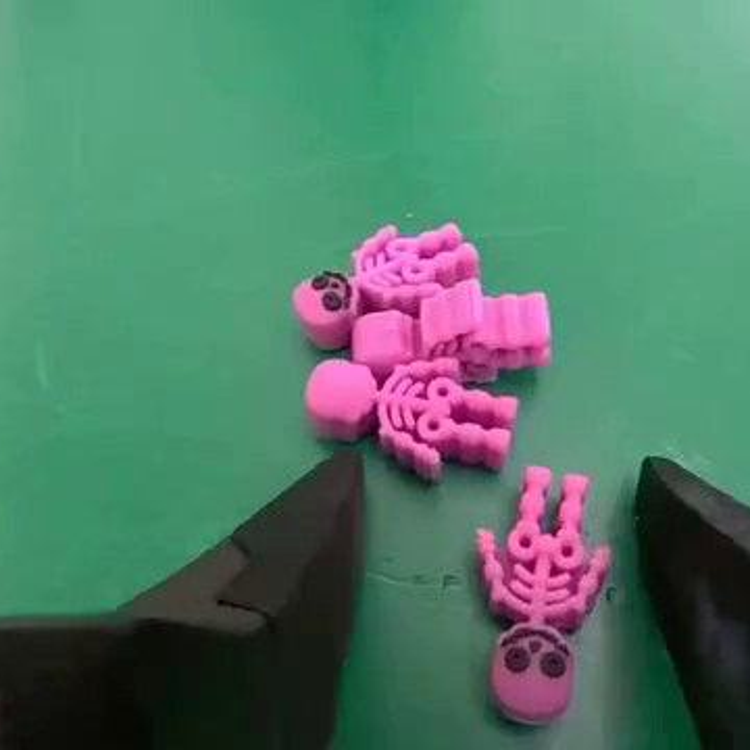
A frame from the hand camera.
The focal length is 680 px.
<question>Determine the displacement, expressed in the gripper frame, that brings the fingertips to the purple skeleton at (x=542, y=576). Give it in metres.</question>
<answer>Right 0.005m, down 0.005m, back 0.015m.</answer>
